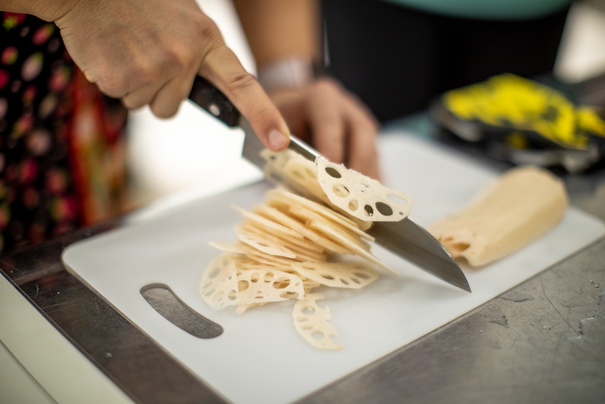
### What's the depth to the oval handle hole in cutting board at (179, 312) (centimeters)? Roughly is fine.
56 cm

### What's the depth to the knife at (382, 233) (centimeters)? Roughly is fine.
59 cm

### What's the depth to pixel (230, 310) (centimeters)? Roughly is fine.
56 cm

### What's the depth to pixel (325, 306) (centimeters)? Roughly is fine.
56 cm

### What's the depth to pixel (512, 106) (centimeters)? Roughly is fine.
81 cm

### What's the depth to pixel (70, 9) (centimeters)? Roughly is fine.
56 cm

